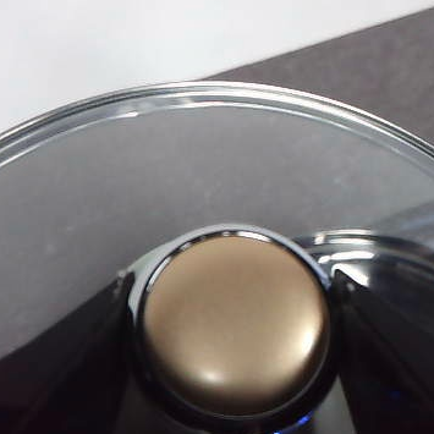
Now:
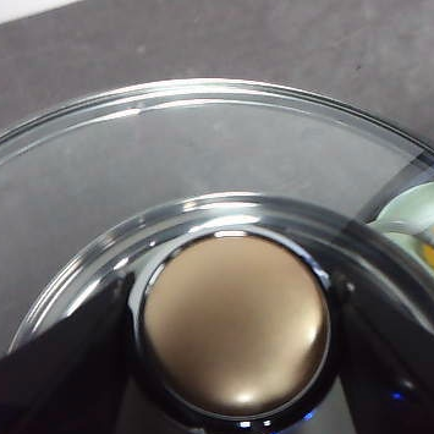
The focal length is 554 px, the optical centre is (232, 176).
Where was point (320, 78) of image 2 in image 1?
out of view
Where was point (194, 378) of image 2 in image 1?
moved
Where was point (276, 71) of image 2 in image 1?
hidden
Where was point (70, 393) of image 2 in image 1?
on the gripper
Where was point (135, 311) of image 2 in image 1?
moved
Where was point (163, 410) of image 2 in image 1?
on the gripper
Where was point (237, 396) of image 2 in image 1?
moved
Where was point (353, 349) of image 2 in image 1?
on the gripper
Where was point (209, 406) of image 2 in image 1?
moved
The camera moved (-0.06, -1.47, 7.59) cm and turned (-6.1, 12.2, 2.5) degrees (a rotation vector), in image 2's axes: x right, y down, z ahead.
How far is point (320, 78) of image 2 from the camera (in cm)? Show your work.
Match in image 1: out of view, so can't triangulate
Estimated depth ≈ 62.9 cm
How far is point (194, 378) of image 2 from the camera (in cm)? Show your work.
Match in image 1: it moved, so can't triangulate
Estimated depth ≈ 10.2 cm
